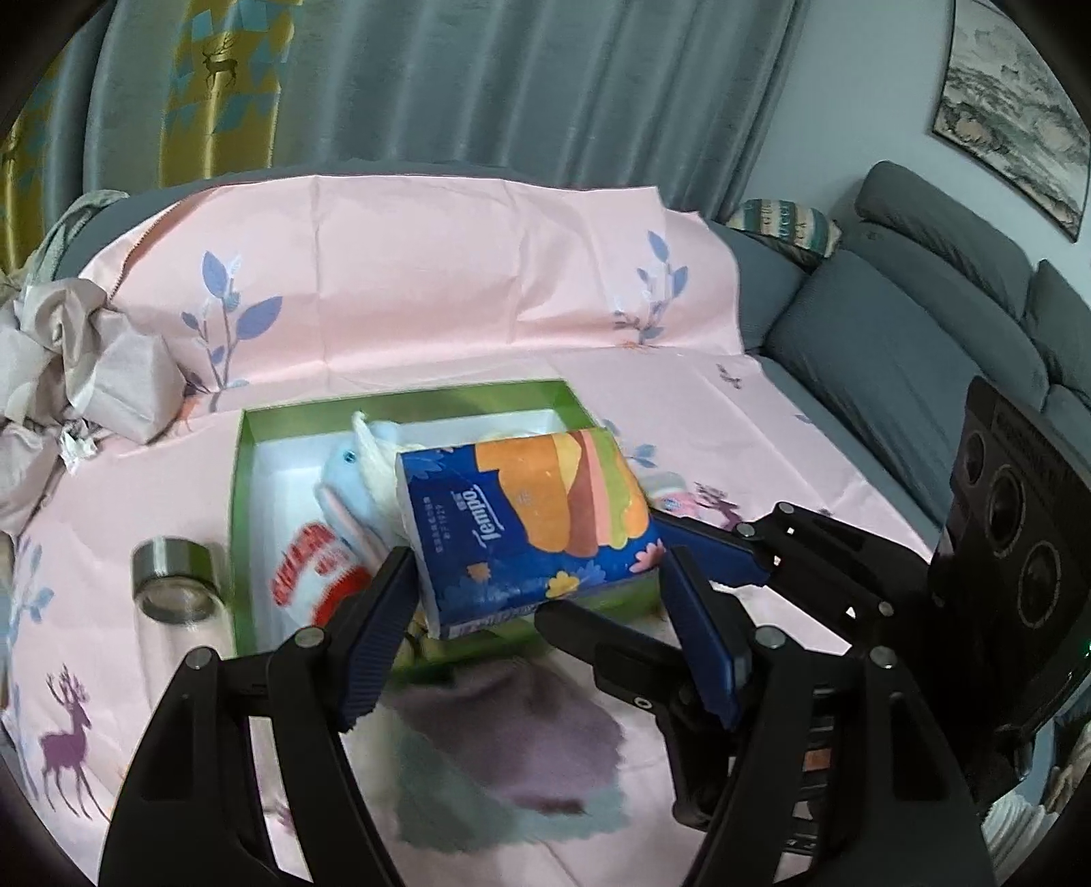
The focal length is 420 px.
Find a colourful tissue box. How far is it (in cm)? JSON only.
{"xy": [513, 525], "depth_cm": 10.8}
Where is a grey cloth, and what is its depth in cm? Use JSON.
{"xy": [513, 725], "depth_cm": 17.4}
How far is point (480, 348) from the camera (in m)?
0.530
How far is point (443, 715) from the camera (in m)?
0.174
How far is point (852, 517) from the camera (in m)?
0.462
